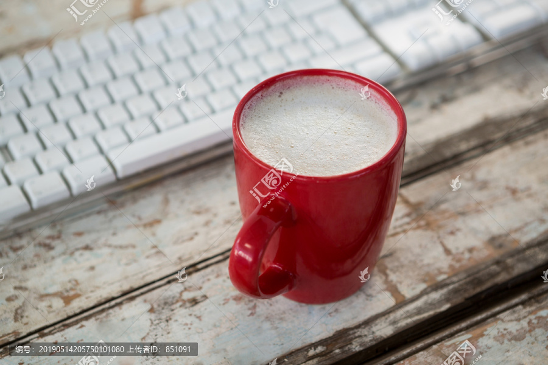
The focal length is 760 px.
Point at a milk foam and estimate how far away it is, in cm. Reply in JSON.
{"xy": [318, 126], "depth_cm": 39.4}
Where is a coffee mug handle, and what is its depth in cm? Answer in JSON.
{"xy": [256, 250], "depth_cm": 35.4}
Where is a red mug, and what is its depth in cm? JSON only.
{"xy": [312, 215], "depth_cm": 36.7}
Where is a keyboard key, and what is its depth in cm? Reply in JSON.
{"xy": [172, 145], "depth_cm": 47.2}
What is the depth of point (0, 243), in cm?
46.1
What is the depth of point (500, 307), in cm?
41.8
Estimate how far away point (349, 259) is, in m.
0.395
